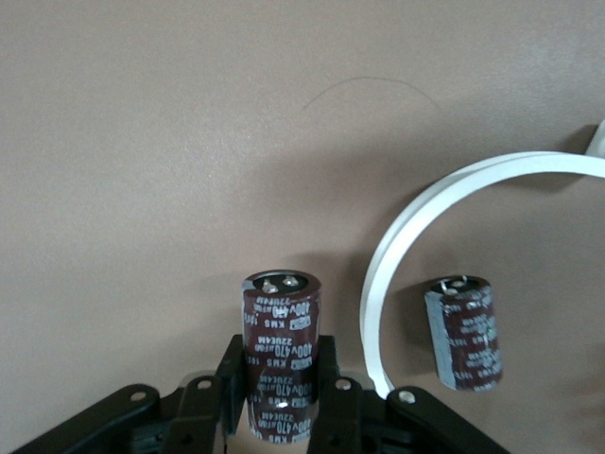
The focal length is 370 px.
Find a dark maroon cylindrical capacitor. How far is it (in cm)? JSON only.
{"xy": [279, 364], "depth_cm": 13.0}
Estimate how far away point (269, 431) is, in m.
0.136
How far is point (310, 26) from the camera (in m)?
0.170
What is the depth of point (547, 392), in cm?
19.2
